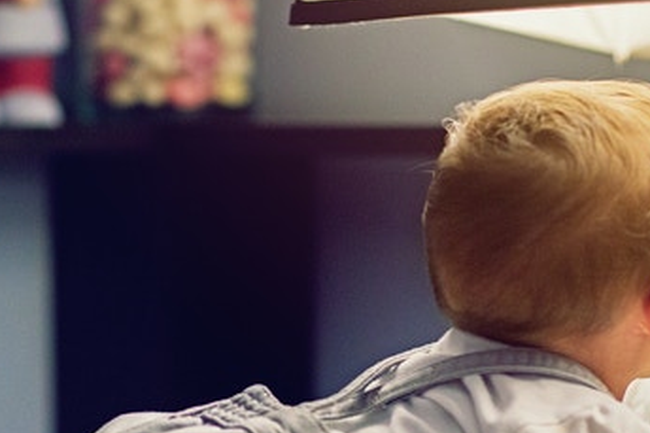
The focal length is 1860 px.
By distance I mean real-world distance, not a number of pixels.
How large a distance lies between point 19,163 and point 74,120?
0.60 ft

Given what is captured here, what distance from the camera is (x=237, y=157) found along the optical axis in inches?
85.2

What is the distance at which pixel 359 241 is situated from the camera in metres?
1.94

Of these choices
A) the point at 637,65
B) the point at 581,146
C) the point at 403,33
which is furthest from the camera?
the point at 403,33

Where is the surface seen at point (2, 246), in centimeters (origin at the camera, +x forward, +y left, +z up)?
(250, 44, -4)

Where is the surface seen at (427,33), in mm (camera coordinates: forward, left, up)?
(2093, -115, 204)

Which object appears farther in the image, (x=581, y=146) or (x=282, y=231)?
(x=282, y=231)

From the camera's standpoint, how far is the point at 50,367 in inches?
99.6

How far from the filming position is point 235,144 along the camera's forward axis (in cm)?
216

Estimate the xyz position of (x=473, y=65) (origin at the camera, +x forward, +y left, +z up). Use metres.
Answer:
(2.05, -0.16, 0.17)

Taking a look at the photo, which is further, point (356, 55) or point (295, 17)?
point (356, 55)

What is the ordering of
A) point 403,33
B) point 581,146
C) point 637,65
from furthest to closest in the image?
1. point 403,33
2. point 637,65
3. point 581,146

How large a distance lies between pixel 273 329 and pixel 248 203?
17 centimetres

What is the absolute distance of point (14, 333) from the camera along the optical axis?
2.50 meters

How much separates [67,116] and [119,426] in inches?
63.5

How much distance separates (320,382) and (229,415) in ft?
3.43

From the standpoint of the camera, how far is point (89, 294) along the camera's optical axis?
8.00 ft

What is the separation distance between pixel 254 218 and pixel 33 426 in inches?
23.1

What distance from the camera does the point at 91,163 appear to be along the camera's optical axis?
2420mm

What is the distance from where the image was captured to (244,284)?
2.12 metres

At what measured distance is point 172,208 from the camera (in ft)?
7.38

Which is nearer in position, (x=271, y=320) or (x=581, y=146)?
(x=581, y=146)

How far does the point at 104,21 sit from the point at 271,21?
0.71ft
